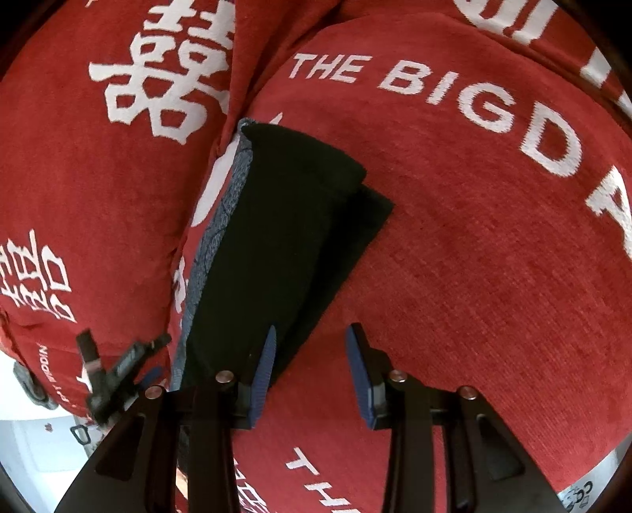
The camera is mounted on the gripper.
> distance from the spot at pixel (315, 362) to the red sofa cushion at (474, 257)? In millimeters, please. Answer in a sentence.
The distance of the spot at pixel (315, 362) from the red sofa cushion at (474, 257) is about 109 millimeters.
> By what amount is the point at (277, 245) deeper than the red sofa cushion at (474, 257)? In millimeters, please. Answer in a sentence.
Relative to the camera, the point at (277, 245) is deeper than the red sofa cushion at (474, 257) by 69 millimeters.
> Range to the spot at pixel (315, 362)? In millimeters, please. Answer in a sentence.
The spot at pixel (315, 362) lies at roughly 145 millimeters from the camera.
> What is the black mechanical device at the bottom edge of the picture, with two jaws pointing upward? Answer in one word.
Gripper
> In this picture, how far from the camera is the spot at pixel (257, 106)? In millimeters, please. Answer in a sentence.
From where the picture was taken, the spot at pixel (257, 106) is about 209 millimeters away.
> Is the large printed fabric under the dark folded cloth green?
No, the fabric is red.
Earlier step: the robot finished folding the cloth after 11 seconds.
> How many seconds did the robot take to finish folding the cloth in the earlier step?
It took 11 seconds.
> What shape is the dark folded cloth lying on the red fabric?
It is a long, roughly rectangular strip.
